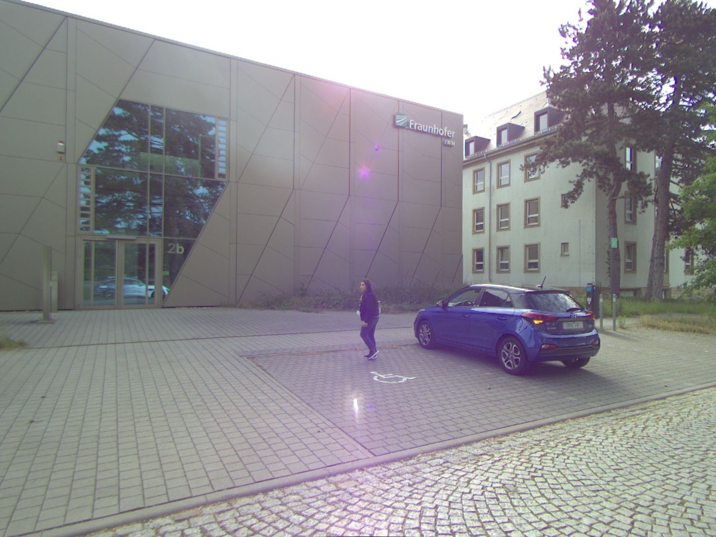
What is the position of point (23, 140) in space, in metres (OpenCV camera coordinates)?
(-11.06, -4.08, 14.90)

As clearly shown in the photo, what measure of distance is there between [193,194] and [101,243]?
2534 cm

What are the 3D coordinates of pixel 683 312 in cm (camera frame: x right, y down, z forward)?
(1241, 161, 1645)

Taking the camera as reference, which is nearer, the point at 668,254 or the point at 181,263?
the point at 181,263

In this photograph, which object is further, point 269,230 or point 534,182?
point 534,182

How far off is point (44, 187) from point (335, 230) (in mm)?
10902

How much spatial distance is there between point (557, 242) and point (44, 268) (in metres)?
30.6

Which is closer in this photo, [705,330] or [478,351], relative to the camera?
[478,351]

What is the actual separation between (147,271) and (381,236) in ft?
34.0

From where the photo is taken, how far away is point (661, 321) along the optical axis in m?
14.2

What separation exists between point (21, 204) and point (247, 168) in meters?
7.72

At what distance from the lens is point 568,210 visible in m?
31.3

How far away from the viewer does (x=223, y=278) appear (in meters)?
17.9

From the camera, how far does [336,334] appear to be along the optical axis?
10.8 m

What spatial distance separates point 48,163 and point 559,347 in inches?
657

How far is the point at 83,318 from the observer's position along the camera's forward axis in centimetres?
1261

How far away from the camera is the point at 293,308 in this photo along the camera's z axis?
1599 cm

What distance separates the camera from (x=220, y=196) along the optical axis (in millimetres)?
17897

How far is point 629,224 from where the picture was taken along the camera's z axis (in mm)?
31780

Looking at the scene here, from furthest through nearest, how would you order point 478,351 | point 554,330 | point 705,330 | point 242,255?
point 242,255 → point 705,330 → point 478,351 → point 554,330

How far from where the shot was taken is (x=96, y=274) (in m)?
15.9

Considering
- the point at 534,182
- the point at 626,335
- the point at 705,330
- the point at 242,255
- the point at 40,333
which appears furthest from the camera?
the point at 534,182

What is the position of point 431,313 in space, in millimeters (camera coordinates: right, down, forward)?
(1600, 939, 9481)
